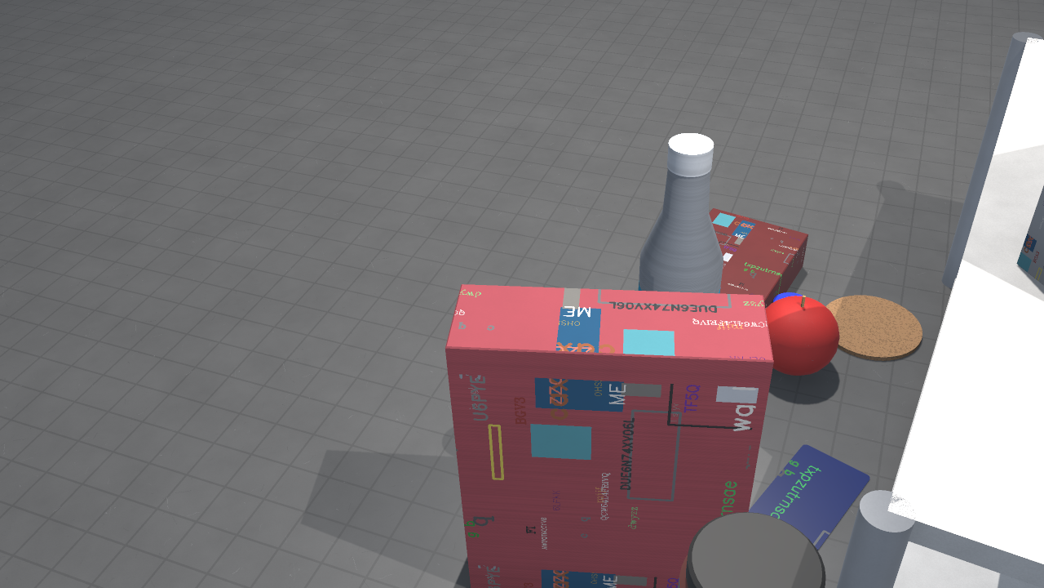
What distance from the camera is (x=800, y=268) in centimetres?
91.0

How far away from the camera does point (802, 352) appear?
2.496 feet

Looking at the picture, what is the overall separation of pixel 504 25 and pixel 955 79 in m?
0.617

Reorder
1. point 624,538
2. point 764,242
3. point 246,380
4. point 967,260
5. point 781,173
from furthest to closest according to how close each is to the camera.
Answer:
point 781,173
point 764,242
point 246,380
point 624,538
point 967,260

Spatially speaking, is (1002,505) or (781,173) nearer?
(1002,505)

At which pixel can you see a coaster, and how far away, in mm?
(875,327), 837 mm

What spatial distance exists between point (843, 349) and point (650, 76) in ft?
1.837

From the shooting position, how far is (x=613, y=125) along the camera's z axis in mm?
1155

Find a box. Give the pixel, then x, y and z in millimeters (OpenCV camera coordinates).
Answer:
[601,429], at (45, 76, 539)

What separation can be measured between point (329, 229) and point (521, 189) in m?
0.210

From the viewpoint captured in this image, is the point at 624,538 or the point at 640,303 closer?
the point at 640,303

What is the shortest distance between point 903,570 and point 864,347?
0.235 m

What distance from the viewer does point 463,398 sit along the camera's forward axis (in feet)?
1.756

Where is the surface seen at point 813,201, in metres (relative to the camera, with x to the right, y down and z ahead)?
(0.305, -0.097, 1.008)

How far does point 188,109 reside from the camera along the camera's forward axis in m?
1.225

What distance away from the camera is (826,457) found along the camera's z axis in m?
0.725

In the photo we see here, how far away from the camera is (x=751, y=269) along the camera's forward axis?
2.797 ft

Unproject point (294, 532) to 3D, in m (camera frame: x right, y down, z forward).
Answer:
(-0.162, 0.170, 0.686)

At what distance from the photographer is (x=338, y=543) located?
0.678 metres
